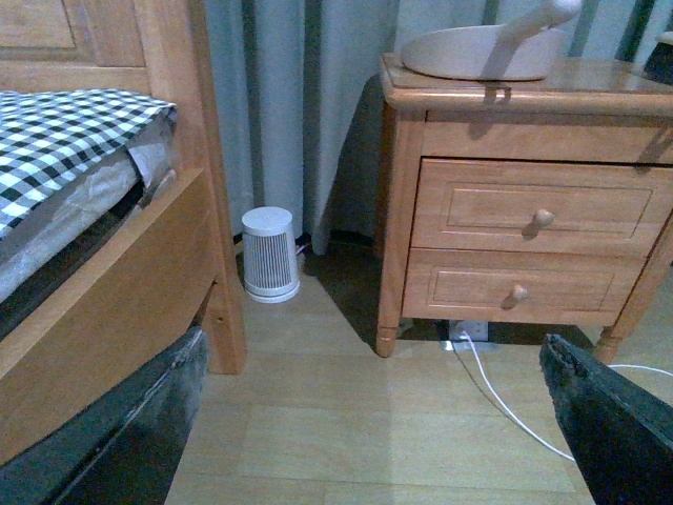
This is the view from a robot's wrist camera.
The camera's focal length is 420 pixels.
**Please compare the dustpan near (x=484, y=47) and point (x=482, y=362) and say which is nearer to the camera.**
dustpan near (x=484, y=47)

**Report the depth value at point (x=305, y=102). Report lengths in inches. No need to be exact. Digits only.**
37

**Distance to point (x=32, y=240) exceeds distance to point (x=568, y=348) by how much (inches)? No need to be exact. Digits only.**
9

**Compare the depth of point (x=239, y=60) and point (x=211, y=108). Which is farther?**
point (x=239, y=60)

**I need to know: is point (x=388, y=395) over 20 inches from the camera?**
yes

